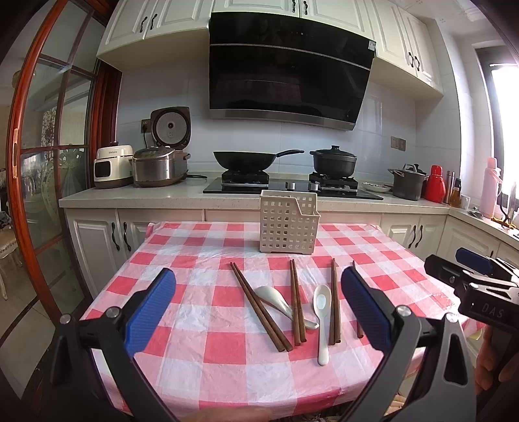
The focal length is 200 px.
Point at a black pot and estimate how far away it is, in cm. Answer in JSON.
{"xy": [332, 163], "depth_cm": 89.3}
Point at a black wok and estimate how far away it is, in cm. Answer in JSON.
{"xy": [236, 161], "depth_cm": 85.5}
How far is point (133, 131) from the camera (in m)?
1.09
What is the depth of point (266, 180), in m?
0.90
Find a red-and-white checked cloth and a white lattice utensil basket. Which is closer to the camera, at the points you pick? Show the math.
Red-and-white checked cloth: at (210, 352), depth ≈ 21.7 cm
White lattice utensil basket: at (289, 220), depth ≈ 47.4 cm
Depths: 21.7 < 47.4
Answer: red-and-white checked cloth
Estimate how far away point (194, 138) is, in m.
1.15
